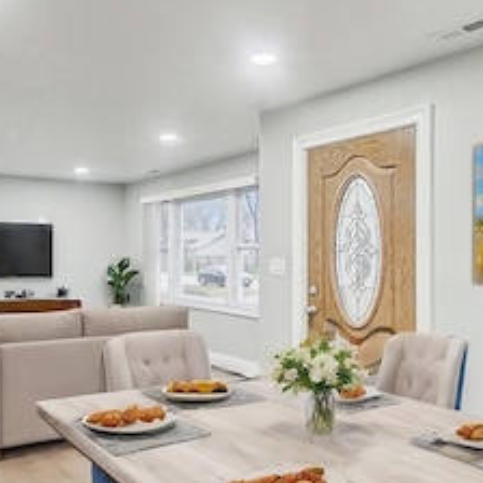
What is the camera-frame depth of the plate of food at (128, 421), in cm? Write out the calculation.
Edges: (84, 425), (174, 415)
True size across the view ≈ 27.1 cm
Size in pixels = √((174 - 84)² + (425 - 415)²) = 91 px
Focal length ≈ 620 px
Distance = focal length · true size / size in pixels = 620 · 27.1 / 91 = 184.6 cm
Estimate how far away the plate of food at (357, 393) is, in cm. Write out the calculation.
Edges: (337, 397), (382, 393)
True size across the view ≈ 16.0 cm
Size in pixels = √((382 - 337)² + (397 - 393)²) = 45 px
Distance = focal length · true size / size in pixels = 620 · 16.0 / 45 = 220.4 cm
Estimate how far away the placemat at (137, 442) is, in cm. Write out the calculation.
Edges: (87, 437), (209, 431)
True size across the view ≈ 35.1 cm
Size in pixels = √((209 - 87)² + (437 - 431)²) = 122 px
Distance = focal length · true size / size in pixels = 620 · 35.1 / 122 = 178.4 cm
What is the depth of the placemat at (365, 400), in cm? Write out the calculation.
Edges: (336, 405), (391, 396)
True size across the view ≈ 19.9 cm
Size in pixels = √((391 - 336)² + (405 - 396)²) = 56 px
Distance = focal length · true size / size in pixels = 620 · 19.9 / 56 = 220.3 cm
